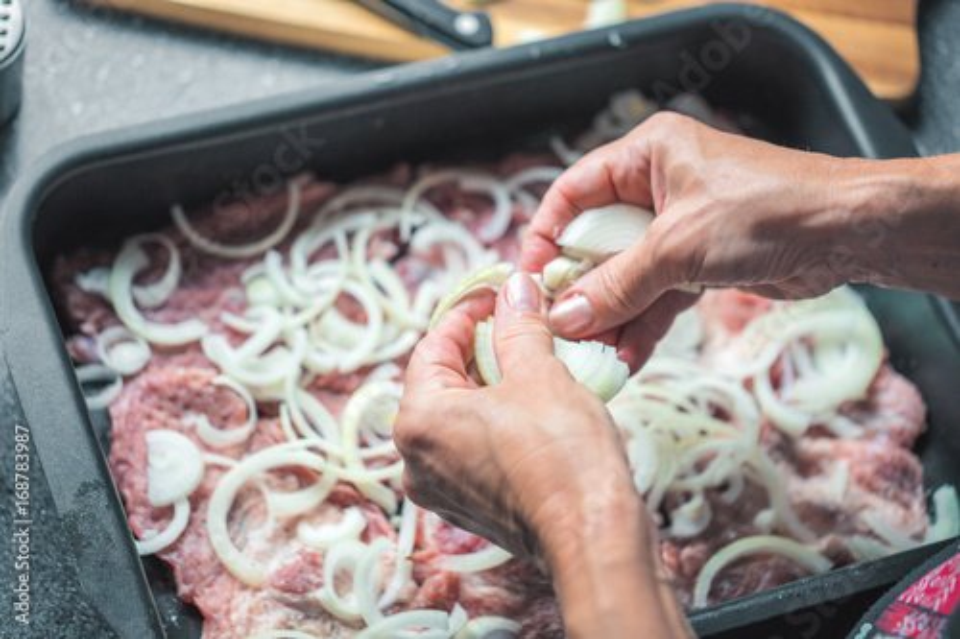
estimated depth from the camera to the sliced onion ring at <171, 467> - 66 centimeters.
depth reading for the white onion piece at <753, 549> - 67 centimeters.
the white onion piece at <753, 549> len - 6 centimeters.
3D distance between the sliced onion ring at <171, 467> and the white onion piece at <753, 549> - 28 centimeters.
